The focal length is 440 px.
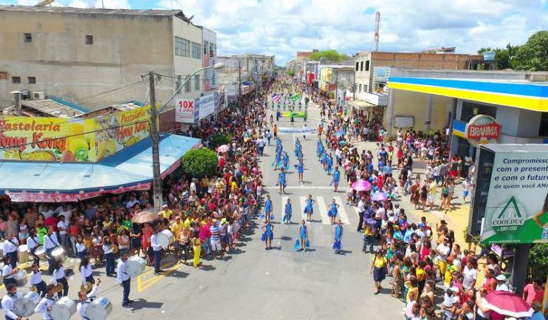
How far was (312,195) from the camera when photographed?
70.5ft

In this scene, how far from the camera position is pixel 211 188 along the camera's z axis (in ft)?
63.4

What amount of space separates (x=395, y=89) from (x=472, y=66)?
23.4m

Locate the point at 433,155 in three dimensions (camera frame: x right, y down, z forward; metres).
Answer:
(9.55, -0.27, 26.66)

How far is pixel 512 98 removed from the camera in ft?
64.3

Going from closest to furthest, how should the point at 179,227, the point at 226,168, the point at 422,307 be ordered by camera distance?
the point at 422,307 → the point at 179,227 → the point at 226,168

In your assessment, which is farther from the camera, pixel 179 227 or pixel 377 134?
pixel 377 134

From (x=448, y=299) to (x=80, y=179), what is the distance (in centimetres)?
1243

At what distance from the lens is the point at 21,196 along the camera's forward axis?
15.0 meters

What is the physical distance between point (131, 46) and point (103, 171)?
49.8 ft

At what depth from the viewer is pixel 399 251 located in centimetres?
1293

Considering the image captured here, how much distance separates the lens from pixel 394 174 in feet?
82.8

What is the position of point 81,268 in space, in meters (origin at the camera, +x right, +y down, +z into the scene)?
(-4.79, 2.71, 11.07)

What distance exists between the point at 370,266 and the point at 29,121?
1324 cm

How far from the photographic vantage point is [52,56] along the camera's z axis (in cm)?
2925

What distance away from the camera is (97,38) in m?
29.0

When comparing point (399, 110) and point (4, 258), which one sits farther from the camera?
point (399, 110)

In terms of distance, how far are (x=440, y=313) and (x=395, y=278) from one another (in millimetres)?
1362

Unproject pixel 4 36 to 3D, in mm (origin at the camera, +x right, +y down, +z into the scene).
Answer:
(-17490, -7991, 28781)

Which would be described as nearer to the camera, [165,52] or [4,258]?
[4,258]

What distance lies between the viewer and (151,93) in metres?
15.0

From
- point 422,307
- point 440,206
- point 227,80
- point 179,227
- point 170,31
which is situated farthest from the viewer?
point 227,80

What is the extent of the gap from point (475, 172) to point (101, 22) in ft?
86.2
